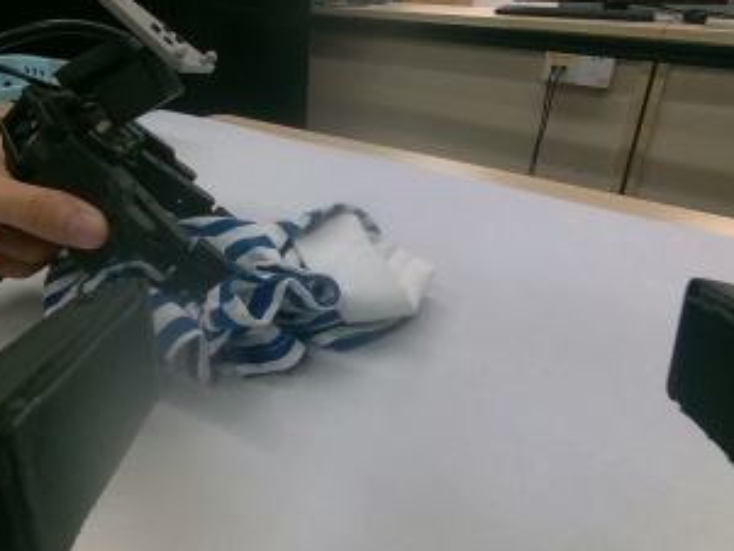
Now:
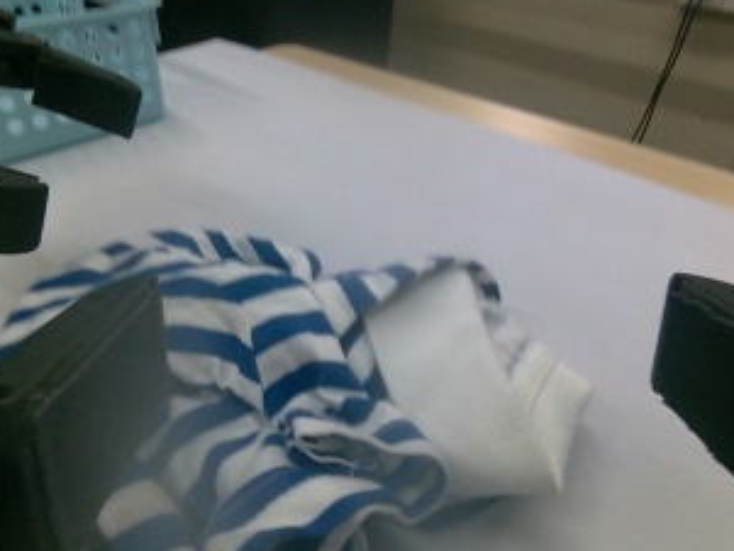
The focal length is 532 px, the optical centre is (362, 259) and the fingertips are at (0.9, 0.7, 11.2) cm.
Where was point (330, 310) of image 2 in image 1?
[272, 235]
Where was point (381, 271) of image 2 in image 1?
[302, 216]
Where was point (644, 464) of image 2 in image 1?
[476, 317]
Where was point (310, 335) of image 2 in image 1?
[261, 248]
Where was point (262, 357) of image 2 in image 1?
[237, 261]
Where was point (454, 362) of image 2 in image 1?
[349, 255]
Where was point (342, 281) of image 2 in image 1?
[279, 223]
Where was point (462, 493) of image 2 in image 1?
[357, 322]
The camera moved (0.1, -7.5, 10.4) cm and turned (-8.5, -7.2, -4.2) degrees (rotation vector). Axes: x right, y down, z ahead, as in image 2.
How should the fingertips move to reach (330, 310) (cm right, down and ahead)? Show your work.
Same point in image 1: (272, 235)
Lens distortion: small
Without the rotation = (272, 235) rotated by (8.5, 7.2, 4.2) degrees = (344, 151)
Shift in y = 151 − 310 = -159 px
Pixels from centre = 151 − 259 = -108 px
Depth = (focal length × move down − pixels from centre × move ahead) / shift = (532 × (-7.5) − (-108) × 10.4) / (-159) = (-3990 − (-1123.2)) / (-159) = -2866.8 / (-159) = 18.0 cm
Right of the camera = (x − centre x) × depth / focal length = (330 − 362) × 18.0 / 532 = -1.1 cm
Down from the camera = (y − centre y) × depth / focal length = (310 − 259) × 18.0 / 532 = 1.7 cm
Offset = (right, down, depth) − fingertips = (-1.1, 1.7, 18.0) − (0.9, 0.7, 11.2) = (-2.0, 1.0, 6.8) cm
Would the fingertips close on that exact spot? no
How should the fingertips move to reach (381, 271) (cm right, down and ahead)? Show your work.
Same point in image 1: (302, 216)
Lens distortion: small
Without the rotation = (302, 216) rotated by (8.5, 7.2, 4.2) degrees = (375, 134)
Shift in y = 134 − 271 = -137 px
Pixels from centre = 134 − 259 = -125 px
Depth = (focal length × move down − pixels from centre × move ahead) / shift = (532 × (-7.5) − (-125) × 10.4) / (-137) = (-3990 − (-1300)) / (-137) = -2690 / (-137) = 19.6 cm
Right of the camera = (x − centre x) × depth / focal length = (381 − 362) × 19.6 / 532 = 0.7 cm
Down from the camera = (y − centre y) × depth / focal length = (271 − 259) × 19.6 / 532 = 0.4 cm
Offset = (right, down, depth) − fingertips = (0.7, 0.4, 19.6) − (0.9, 0.7, 11.2) = (-0.2, -0.3, 8.4) cm
Would the fingertips close on that exact spot? no
